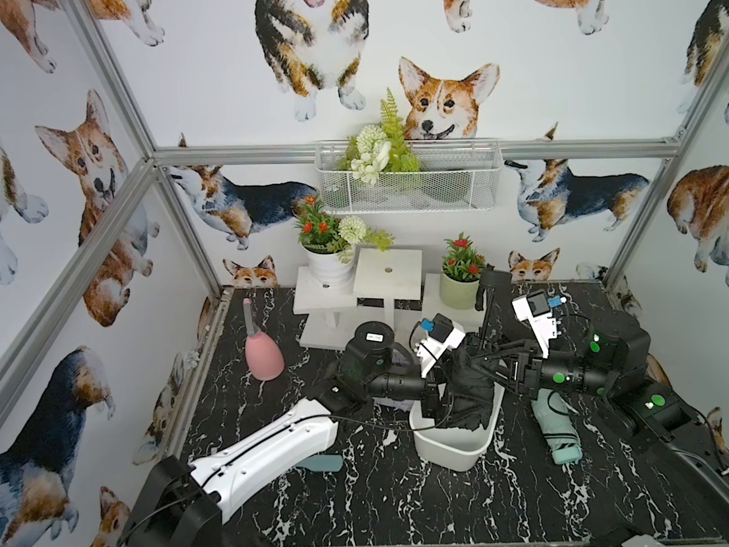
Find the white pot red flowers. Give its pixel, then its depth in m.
(327, 247), 0.905 m
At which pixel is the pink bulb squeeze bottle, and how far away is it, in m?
(265, 361), 0.998 m
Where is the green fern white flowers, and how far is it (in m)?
(374, 151), 0.807 m
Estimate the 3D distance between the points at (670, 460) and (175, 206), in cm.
111.0
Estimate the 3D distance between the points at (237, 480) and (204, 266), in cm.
87.7
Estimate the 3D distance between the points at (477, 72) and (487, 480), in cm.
84.2
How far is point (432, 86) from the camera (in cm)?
86.3
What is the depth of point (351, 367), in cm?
59.0
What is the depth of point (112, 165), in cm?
82.9
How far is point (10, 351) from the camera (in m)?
0.583
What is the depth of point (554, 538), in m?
0.809
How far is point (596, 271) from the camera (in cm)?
126.5
